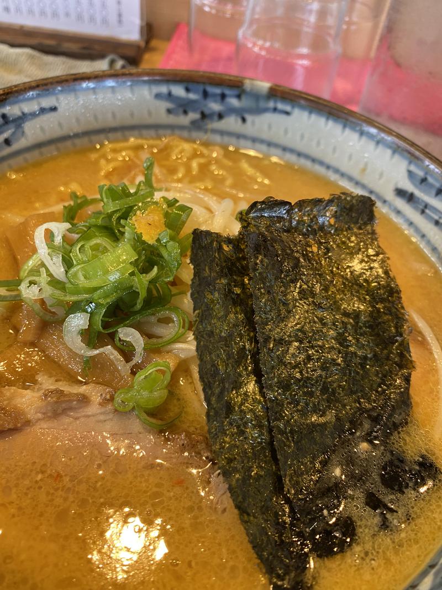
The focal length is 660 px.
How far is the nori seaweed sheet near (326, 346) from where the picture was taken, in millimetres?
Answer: Approx. 168 mm
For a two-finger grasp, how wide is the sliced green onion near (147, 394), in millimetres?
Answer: Approx. 16 mm
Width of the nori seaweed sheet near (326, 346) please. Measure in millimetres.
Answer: Approx. 37 mm
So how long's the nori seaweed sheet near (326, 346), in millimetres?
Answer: Approx. 90 mm
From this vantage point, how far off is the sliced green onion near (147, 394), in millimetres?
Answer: Approx. 175 mm
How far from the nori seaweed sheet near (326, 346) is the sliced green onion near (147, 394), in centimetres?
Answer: Approx. 4.9 cm
